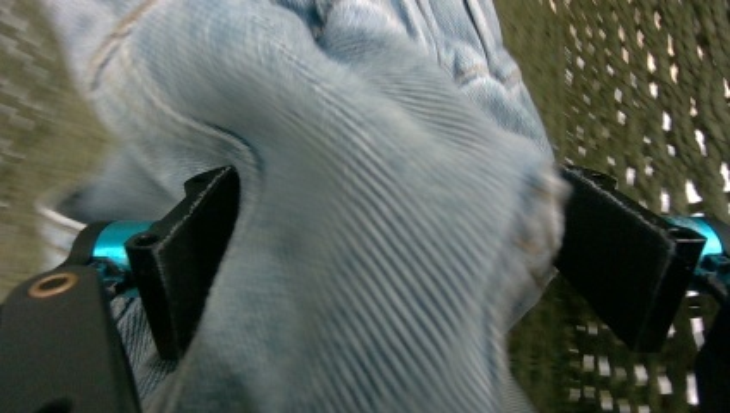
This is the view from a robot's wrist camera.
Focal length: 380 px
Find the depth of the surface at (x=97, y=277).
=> It's roughly 65 millimeters from the lens.
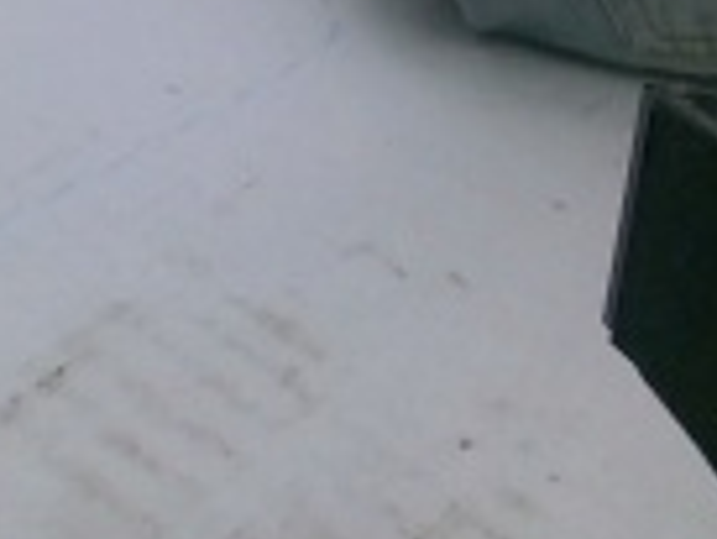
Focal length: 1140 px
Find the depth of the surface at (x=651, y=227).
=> It's roughly 110 millimeters from the lens.
